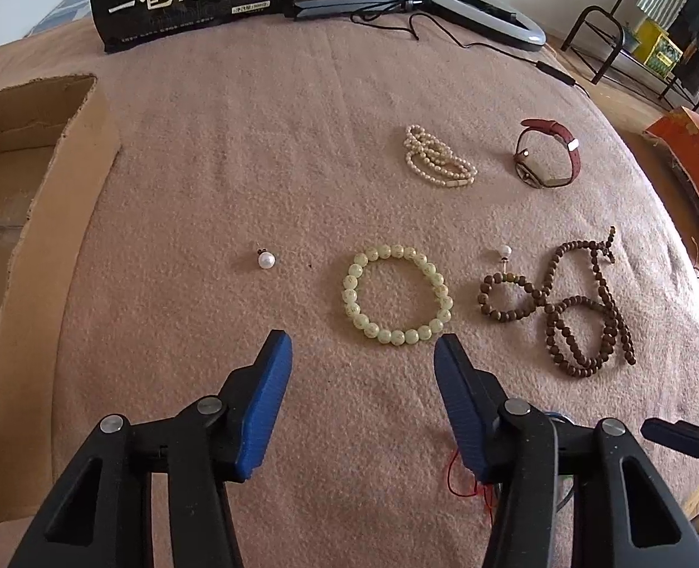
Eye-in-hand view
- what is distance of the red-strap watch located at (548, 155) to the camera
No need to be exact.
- roughly 27 centimeters
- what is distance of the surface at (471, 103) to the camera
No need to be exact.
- roughly 28 centimeters
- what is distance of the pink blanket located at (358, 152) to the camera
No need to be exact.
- roughly 23 centimeters
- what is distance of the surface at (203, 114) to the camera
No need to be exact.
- roughly 22 centimeters
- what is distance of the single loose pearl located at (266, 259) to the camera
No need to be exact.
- roughly 18 centimeters
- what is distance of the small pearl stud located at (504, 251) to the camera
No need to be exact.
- roughly 21 centimeters
